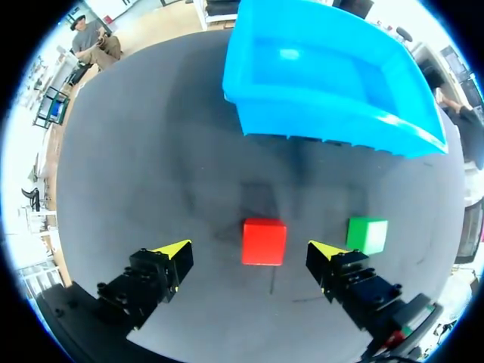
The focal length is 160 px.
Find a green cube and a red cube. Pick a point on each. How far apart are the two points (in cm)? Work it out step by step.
Green cube: at (367, 234), depth ≈ 10.0 cm
Red cube: at (263, 242), depth ≈ 10.3 cm
Gap in the image plane ≈ 8.7 cm
Depth gap = 10.3 - 10.0 = 0.3 cm
Total distance = sqrt(gap in the image plane^2 + depth gap^2) = sqrt(8.7^2 + 0.3^2) = 8.7 cm
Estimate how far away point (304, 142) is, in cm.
13.3
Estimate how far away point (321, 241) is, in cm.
12.8
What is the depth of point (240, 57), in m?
0.07
